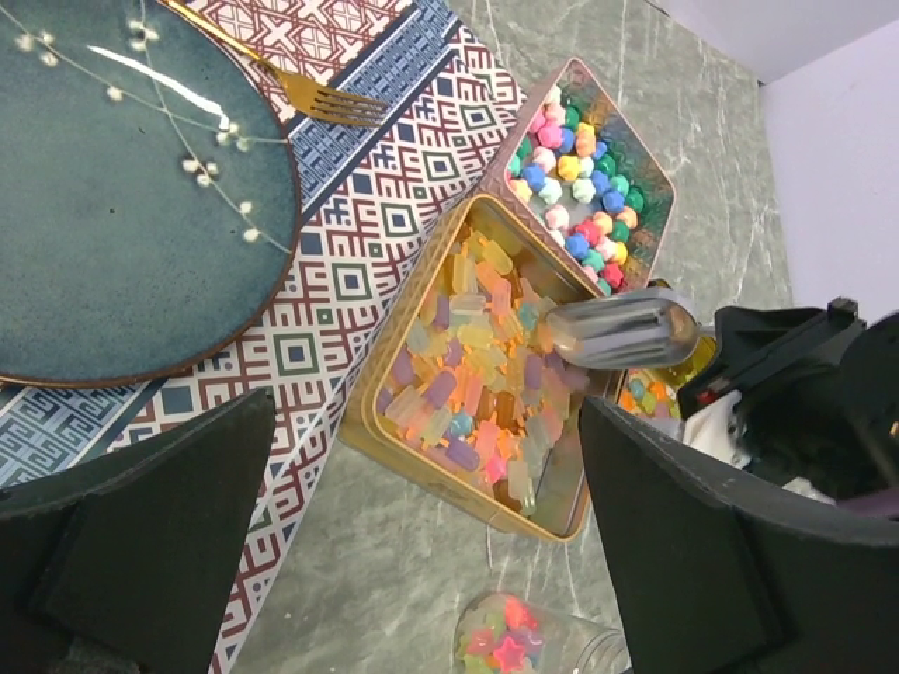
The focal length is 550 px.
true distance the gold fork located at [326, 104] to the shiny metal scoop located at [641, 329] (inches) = 10.5
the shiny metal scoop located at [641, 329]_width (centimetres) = 5.4
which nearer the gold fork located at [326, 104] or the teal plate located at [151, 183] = teal plate
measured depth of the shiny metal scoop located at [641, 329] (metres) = 0.389
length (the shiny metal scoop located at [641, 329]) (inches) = 4.0
